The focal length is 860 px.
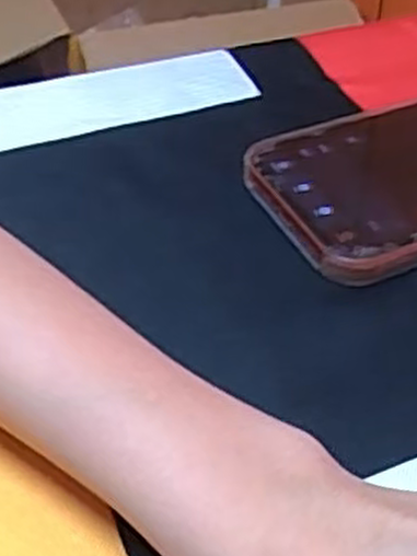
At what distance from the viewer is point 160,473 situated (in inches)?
7.63

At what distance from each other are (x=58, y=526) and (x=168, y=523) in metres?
0.053

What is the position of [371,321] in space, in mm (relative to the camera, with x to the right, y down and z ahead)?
(55, 15, 290)

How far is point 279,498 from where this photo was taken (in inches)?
7.44

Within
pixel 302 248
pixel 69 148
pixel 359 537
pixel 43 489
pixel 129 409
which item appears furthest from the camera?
pixel 69 148

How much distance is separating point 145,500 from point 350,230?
0.152m

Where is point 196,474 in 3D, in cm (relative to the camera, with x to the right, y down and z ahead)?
(-0.3, 4.4, 19.3)

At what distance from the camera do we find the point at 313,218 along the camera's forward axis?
32.1 cm

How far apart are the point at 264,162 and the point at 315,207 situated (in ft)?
0.111

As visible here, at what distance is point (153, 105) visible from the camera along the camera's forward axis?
15.31 inches

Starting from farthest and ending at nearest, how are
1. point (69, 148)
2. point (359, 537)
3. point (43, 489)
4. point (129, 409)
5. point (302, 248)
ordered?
point (69, 148) → point (302, 248) → point (43, 489) → point (129, 409) → point (359, 537)

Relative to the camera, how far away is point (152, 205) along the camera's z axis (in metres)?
0.342

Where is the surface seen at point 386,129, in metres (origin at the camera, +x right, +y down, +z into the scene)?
(0.075, -0.061, 0.364)

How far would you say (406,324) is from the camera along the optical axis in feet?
0.938

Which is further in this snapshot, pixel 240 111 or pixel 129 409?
pixel 240 111

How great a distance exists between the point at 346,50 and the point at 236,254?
0.505 feet

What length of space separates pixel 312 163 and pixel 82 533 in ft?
0.578

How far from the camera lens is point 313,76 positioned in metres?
0.418

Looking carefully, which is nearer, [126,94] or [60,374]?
[60,374]

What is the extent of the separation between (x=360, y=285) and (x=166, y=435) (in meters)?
0.128

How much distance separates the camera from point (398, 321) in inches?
11.30

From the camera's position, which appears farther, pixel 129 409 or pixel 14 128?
pixel 14 128

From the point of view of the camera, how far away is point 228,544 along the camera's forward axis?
0.604 feet
